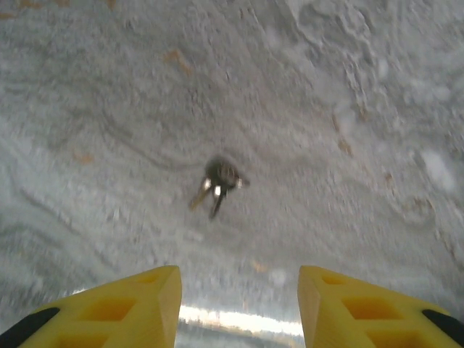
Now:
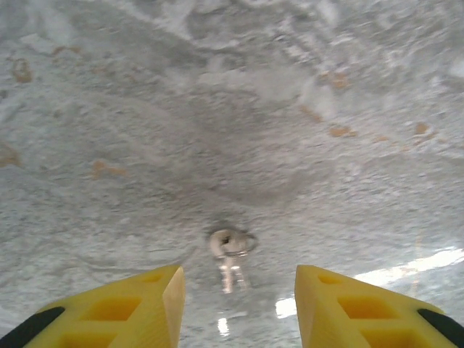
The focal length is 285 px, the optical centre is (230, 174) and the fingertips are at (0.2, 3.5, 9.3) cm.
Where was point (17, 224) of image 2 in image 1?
[71, 51]
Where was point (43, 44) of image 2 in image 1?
out of view
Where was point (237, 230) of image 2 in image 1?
[238, 170]
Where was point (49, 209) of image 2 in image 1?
[109, 59]
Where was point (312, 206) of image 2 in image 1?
[297, 186]
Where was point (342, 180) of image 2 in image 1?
[326, 180]
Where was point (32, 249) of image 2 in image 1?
[67, 80]
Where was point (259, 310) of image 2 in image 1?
[213, 242]
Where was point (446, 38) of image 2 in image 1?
[431, 133]
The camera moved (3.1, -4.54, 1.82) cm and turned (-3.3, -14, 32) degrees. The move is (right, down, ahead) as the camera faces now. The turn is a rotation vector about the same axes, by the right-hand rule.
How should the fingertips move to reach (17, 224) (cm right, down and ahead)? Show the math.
Same point in image 1: (71, 51)
Lens distortion: small
Corrected for the turn = (71, 51) rotated by (3.3, 14, -32) degrees = (109, 123)
Shift in y = 123 − 224 = -101 px
Pixels from centre = 123 − 174 = -51 px
Depth = (focal length × move down − pixels from centre × move ahead) ÷ shift = (285 × (-4.54) − (-51) × 1.82) ÷ (-101) = (-1293.9 − (-92.82)) ÷ (-101) = -1201.08 ÷ (-101) = 11.9 cm
Right of the camera = (x − centre x) × depth ÷ focal length = (17 − 230) × 11.9 ÷ 285 = -8.9 cm
Down from the camera = (y − centre y) × depth ÷ focal length = (224 − 174) × 11.9 ÷ 285 = 2.1 cm
Offset = (right, down, depth) − fingertips = (-8.9, 2.1, 11.9) − (0.2, 3.5, 9.3) = (-9.1, -1.4, 2.6) cm
Would the fingertips close on that exact spot? no
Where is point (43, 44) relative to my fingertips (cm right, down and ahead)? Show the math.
Same point in image 1: out of view, so can't triangulate
Depth by eye ≈ 10.6 cm
Right of the camera = (x − centre x) × depth ÷ focal length = (43 − 230) × 10.6 ÷ 285 = -7.0 cm
Down from the camera = (y − centre y) × depth ÷ focal length = (44 − 174) × 10.6 ÷ 285 = -4.8 cm
Offset = (right, down, depth) − fingertips = (-7.0, -4.8, 10.6) − (0.2, 3.5, 9.3) = (-7.2, -8.3, 1.3) cm
Would the fingertips close on that exact spot? no
